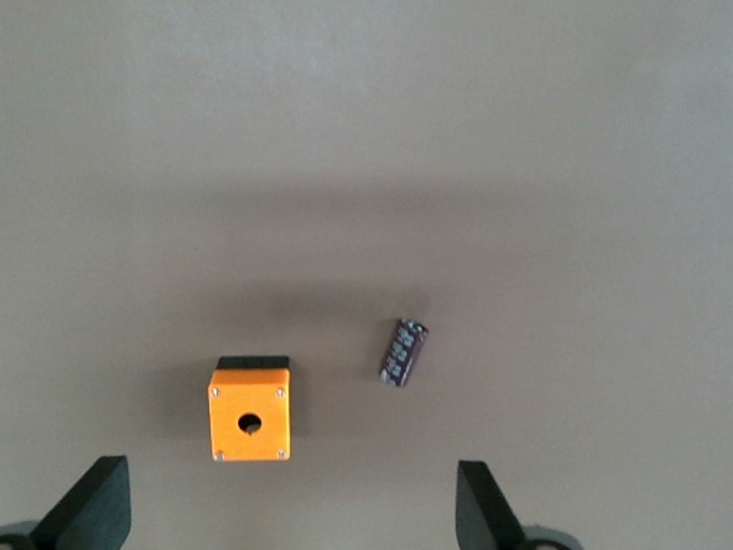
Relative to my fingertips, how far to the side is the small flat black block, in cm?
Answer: 8.1 right
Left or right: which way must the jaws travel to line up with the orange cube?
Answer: left
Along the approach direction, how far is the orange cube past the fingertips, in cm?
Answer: 35.1
